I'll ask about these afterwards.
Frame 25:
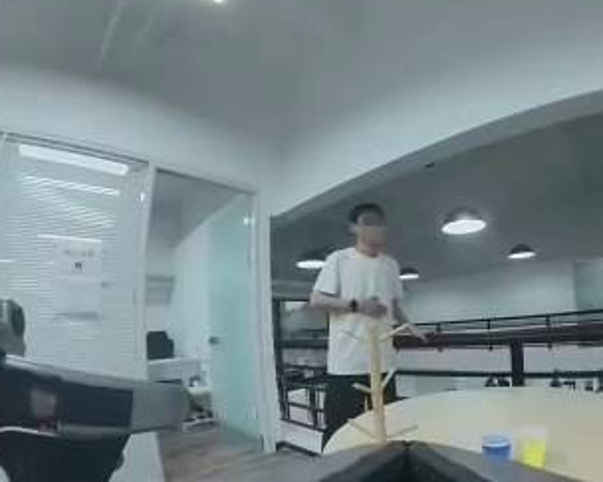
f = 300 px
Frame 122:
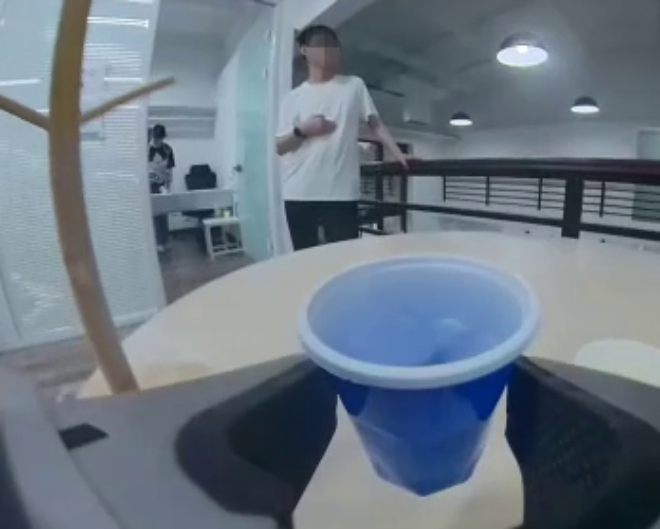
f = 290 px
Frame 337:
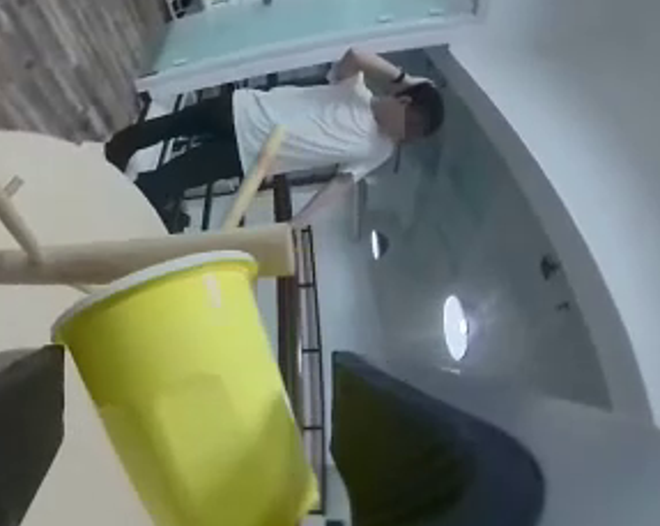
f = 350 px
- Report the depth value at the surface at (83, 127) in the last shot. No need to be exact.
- 4 feet.
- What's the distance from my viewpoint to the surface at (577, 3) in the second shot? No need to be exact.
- 5 feet.
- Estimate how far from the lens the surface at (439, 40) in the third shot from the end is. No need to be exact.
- 6 feet.
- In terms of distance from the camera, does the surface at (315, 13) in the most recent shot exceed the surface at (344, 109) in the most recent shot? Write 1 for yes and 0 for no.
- 1
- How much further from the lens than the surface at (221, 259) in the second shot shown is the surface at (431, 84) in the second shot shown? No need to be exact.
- 4 feet.
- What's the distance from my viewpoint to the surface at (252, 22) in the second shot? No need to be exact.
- 7 feet.
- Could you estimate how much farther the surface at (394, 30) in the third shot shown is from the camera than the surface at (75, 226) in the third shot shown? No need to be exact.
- 5 feet.
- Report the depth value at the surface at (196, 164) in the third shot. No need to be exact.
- 5 feet.
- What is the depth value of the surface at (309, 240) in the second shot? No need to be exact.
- 5 feet.
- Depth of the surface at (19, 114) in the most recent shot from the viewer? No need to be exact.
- 3 feet.
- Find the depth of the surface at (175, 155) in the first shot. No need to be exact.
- 8 feet.
